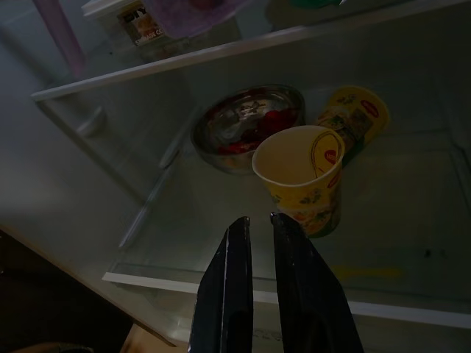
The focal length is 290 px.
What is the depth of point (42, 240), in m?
0.337
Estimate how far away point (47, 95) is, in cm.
33.6
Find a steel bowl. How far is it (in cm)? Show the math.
Pixel: (246, 127)
Endpoints: (205, 160), (288, 87)
Apparent size = sqrt((288 - 205)^2 + (160 - 87)^2) = 111 px
True size: about 17.1 cm
Depth = focal length * true size / apparent size = 290 * 17.1 / 111 = 44.7 cm
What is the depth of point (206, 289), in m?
0.075
